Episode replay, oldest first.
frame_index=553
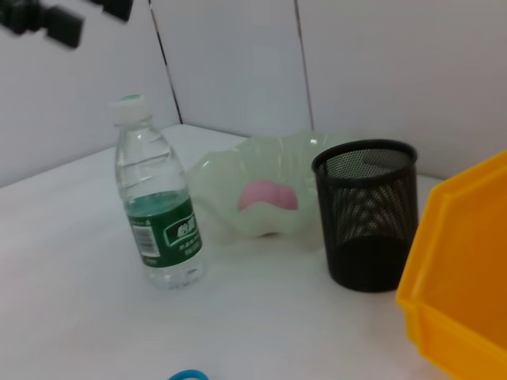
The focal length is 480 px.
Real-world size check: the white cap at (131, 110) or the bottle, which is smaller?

white cap

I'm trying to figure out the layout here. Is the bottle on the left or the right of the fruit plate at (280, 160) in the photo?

left

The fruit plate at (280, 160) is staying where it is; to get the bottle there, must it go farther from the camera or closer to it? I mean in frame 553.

farther

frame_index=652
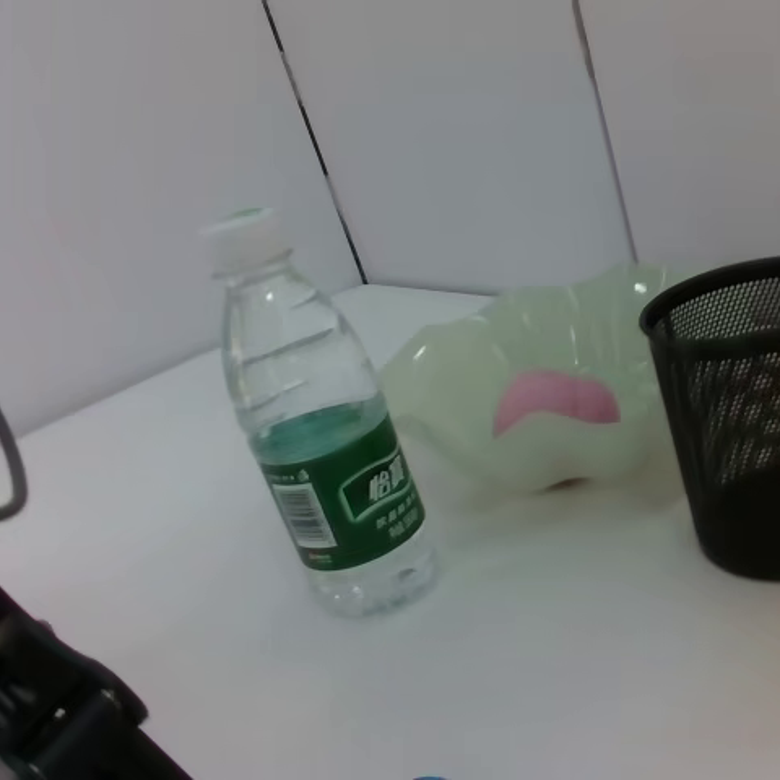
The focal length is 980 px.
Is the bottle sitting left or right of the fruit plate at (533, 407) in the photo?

left

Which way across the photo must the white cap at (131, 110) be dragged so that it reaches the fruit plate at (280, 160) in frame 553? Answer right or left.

right

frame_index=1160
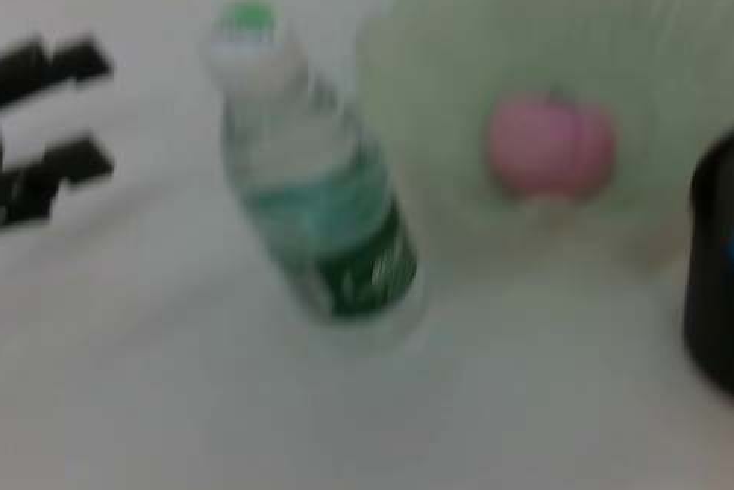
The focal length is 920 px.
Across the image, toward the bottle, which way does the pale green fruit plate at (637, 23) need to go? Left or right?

left

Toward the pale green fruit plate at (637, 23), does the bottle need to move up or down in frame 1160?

up

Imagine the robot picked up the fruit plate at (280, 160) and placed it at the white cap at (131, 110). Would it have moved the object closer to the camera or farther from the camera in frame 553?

closer

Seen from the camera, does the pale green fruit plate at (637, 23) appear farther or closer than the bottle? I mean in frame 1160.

farther

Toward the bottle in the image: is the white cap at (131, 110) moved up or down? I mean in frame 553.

down

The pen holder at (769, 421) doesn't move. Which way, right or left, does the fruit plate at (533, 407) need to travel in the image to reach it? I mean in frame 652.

right

